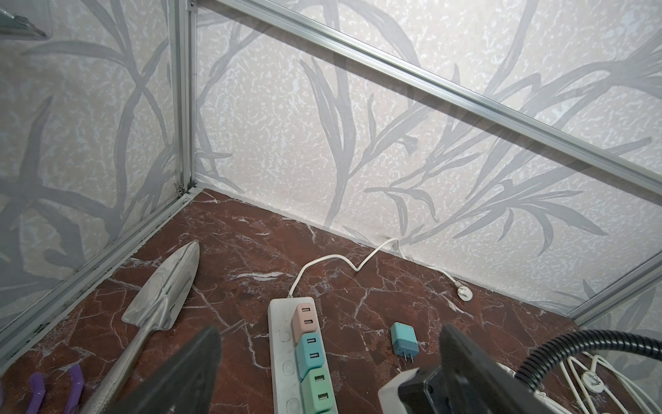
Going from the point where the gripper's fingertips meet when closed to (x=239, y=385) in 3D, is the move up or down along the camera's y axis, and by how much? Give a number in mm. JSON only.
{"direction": "down", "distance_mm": 181}

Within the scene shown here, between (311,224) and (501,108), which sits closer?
(501,108)

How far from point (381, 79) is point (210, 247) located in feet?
1.55

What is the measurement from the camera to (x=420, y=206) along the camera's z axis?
1.996ft

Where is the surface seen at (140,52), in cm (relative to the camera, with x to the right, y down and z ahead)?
(-32.5, -24.6, 39.8)

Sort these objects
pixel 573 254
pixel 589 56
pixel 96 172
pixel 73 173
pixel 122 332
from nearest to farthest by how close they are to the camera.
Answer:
pixel 122 332 → pixel 73 173 → pixel 96 172 → pixel 589 56 → pixel 573 254

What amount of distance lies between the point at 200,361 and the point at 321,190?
0.54 meters

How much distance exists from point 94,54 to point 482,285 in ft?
3.10

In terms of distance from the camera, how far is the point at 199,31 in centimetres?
46.6

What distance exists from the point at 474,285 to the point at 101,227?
34.73 inches

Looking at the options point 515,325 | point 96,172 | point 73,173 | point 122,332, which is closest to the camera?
point 122,332

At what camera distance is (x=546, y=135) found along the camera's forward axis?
1.506ft

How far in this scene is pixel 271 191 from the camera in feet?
2.08

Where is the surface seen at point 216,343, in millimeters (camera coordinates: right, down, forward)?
(-45, 51, 92)

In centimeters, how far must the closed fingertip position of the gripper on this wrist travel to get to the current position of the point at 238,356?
32.5

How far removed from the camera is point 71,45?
0.30 meters

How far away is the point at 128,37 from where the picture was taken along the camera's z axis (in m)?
0.37

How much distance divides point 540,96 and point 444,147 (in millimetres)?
188

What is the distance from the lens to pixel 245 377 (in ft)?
1.07

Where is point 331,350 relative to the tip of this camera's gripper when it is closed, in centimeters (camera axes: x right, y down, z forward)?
(0.3, 18.0, 30.1)

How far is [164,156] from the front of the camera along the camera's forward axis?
533mm

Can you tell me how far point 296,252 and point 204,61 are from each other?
0.43m

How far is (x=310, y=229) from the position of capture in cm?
61.2

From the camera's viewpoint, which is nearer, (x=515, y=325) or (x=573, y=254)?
(x=515, y=325)

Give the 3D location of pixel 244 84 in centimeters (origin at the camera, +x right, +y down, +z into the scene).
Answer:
(-18.5, -24.7, 50.4)

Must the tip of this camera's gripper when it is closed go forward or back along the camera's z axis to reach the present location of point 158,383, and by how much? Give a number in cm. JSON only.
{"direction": "back", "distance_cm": 3.0}

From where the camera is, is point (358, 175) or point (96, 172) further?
point (358, 175)
